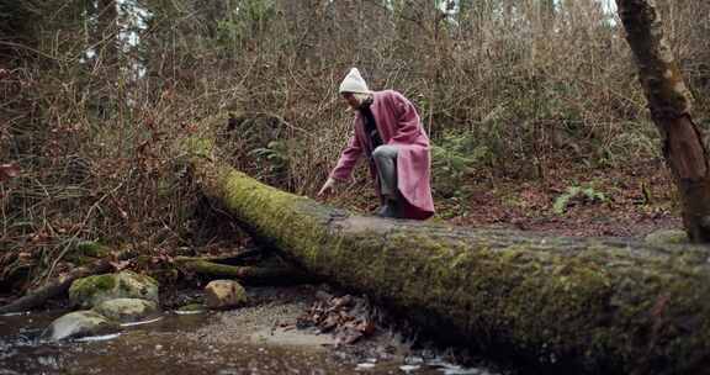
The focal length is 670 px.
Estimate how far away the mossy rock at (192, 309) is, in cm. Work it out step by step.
Edges: (174, 311), (206, 309)
Actual span: about 32.3 cm
Apparent span = sqrt((206 - 174)^2 + (311 - 309)^2) = 32 px
Distance = focal length * actual span / apparent span = 670 * 32.3 / 32 = 676.3 cm
